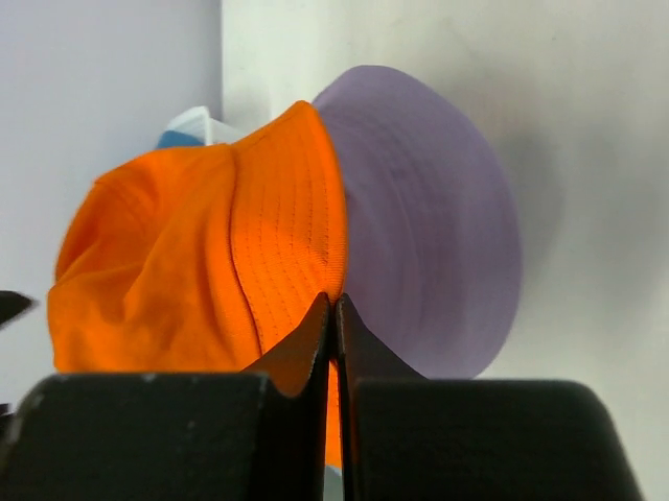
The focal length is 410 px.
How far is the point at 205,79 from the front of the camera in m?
0.845

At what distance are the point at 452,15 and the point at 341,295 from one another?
0.334 m

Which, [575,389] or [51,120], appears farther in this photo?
[51,120]

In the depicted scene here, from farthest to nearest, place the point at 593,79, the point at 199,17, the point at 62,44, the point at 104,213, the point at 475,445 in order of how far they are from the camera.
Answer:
the point at 199,17 → the point at 62,44 → the point at 593,79 → the point at 104,213 → the point at 475,445

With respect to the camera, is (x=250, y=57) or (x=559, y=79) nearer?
(x=559, y=79)

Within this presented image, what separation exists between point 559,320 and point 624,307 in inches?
1.77

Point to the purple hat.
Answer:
(429, 230)

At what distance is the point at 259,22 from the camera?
67.0 centimetres

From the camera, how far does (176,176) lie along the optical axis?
0.248m

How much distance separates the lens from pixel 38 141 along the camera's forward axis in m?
0.691

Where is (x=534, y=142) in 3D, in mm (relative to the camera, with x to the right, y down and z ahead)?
(150, -85, 311)

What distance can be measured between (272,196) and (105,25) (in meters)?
0.786

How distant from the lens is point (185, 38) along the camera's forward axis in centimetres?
81.5

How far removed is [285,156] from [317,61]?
42.1 centimetres

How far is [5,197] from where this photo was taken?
2.207 feet

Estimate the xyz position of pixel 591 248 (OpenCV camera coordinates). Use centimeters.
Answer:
(17.6, -0.3, 28.2)

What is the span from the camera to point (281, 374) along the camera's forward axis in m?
0.077

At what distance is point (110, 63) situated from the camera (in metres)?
0.742
